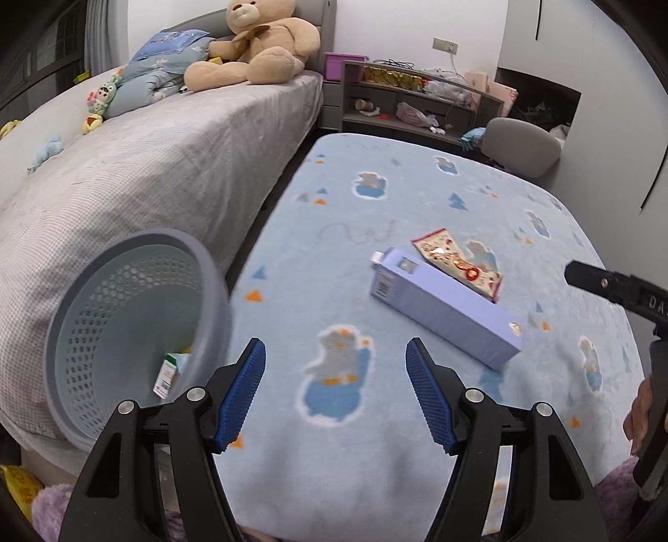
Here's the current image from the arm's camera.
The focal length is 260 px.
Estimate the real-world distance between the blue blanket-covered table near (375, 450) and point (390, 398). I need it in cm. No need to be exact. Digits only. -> 4
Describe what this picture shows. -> A two-fingered gripper is in a bedroom, facing a surface covered in light blue patterned cloth with a lilac box and a snack packet on it, beside a grey basket and a bed with stuffed toys.
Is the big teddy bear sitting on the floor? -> No, the big teddy bear is sitting on the bed.
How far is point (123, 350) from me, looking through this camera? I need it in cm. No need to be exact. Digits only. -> 29
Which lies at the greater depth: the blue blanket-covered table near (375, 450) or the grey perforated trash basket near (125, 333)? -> grey perforated trash basket
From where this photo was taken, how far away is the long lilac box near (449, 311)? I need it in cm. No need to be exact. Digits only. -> 20
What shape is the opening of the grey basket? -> The opening of the basket is round.
